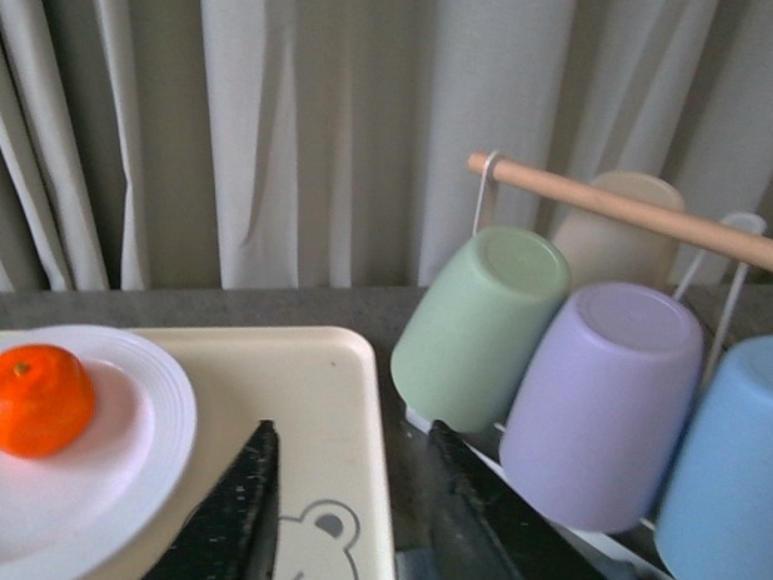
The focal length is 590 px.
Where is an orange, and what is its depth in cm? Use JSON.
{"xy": [34, 401], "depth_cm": 36.5}
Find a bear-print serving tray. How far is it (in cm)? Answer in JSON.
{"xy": [301, 379], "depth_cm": 45.5}
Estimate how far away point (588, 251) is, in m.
0.342
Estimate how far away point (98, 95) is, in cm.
46.0
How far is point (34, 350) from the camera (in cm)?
39.1
